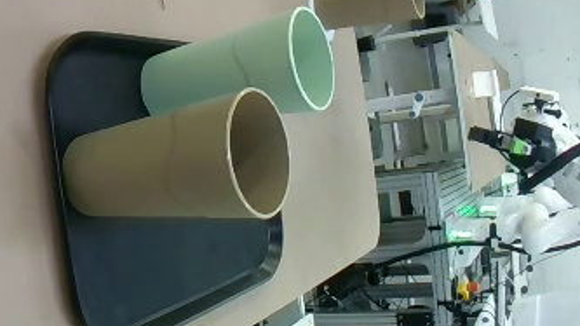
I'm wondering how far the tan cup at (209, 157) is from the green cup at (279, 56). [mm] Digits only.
132
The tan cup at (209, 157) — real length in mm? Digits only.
169
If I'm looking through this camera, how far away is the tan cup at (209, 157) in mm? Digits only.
387
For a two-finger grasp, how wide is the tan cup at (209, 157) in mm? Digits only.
71
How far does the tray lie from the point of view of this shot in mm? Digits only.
548
